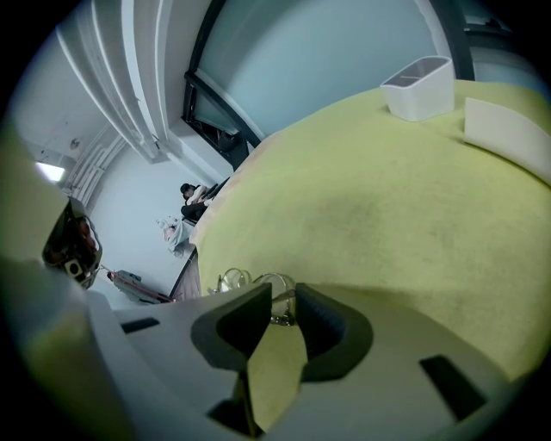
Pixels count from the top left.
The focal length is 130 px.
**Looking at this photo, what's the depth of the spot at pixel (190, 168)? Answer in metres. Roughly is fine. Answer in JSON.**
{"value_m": 2.07}

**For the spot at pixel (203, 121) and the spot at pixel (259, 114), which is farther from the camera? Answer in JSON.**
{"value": "spot at pixel (203, 121)"}

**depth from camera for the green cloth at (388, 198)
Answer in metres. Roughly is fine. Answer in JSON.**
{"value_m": 0.10}

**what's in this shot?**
A fisheye view from a gripper over a yellow-green surface with a white container, a curved white piece and some clear round-rimmed items near the jaws, with a person sitting in the room behind.

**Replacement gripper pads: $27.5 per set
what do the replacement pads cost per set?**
$27.5 per set

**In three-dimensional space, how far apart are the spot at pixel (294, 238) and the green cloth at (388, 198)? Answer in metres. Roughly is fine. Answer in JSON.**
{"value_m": 0.11}

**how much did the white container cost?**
The photo doesn't show what it cost.

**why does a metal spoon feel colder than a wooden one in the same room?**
Metal conducts heat away from your hand faster than wood does.

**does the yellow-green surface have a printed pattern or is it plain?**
It looks plain, with no printed pattern.

